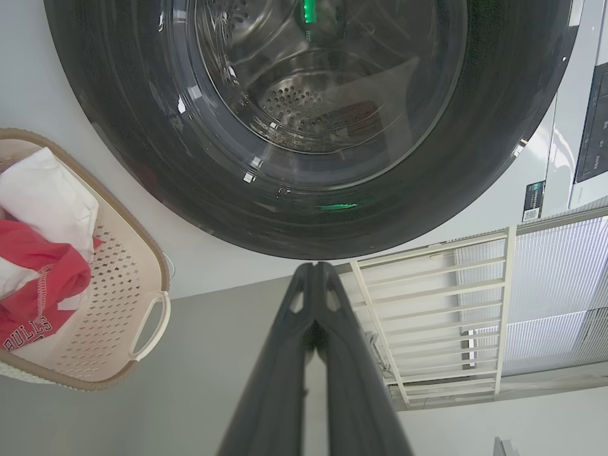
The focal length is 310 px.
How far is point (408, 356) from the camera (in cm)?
260.4
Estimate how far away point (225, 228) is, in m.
0.44
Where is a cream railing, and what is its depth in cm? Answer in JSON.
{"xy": [435, 310], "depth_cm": 213.8}
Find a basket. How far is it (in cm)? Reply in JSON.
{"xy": [124, 285], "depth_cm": 52.1}
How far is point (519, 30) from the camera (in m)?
0.28
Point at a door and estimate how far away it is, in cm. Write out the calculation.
Location: (118, 126)
Opposite edges: (95, 129), (536, 129)
Apparent size = 536 − 95 = 441 px
True size ≈ 49.6 cm
Depth = focal length × true size ÷ apparent size = 310 × 49.6 ÷ 441 = 34.9 cm
